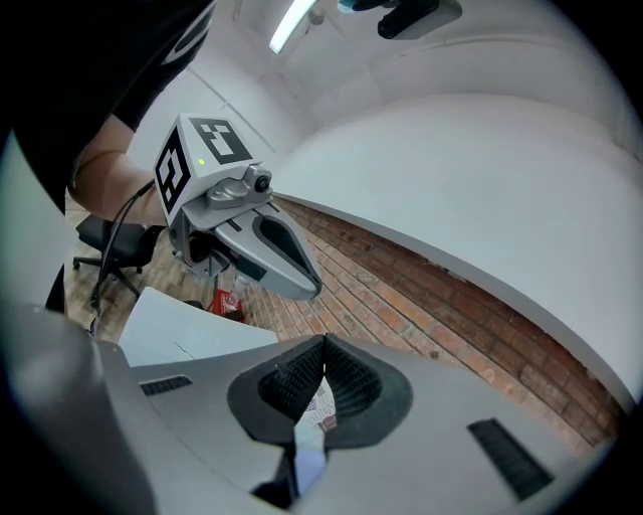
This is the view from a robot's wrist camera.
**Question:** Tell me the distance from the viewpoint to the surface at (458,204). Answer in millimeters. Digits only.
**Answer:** 405

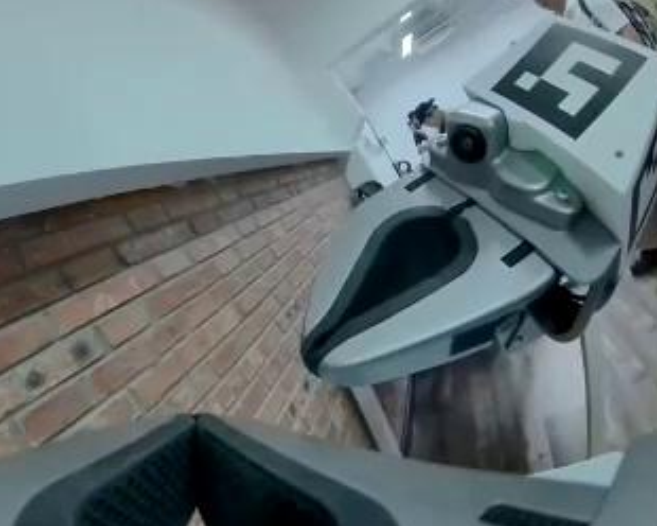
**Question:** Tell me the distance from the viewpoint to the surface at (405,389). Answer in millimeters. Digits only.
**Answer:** 2027

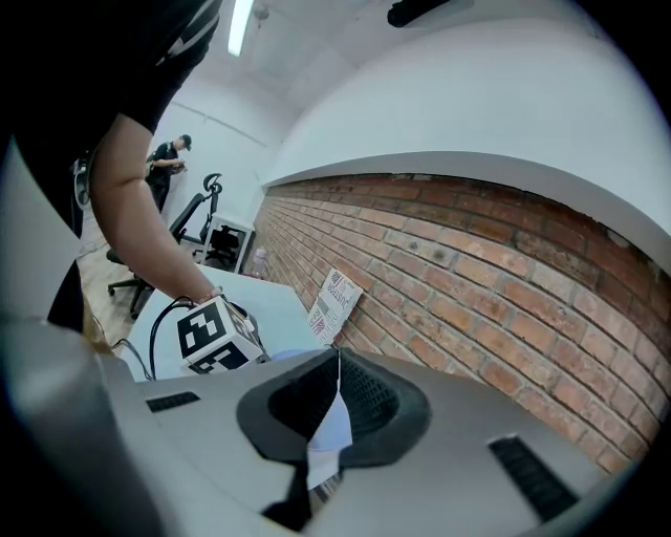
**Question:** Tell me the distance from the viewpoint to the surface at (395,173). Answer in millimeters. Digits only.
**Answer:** 609

